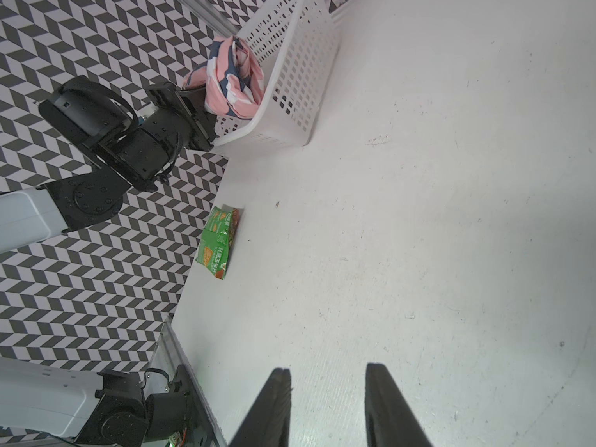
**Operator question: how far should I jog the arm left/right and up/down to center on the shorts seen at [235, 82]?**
left by 9.5 cm, up by 8.4 cm

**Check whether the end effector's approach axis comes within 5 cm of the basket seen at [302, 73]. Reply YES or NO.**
NO

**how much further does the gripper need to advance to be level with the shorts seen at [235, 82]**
35.2 cm

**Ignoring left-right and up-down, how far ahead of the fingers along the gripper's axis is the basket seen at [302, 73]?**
35.8 cm

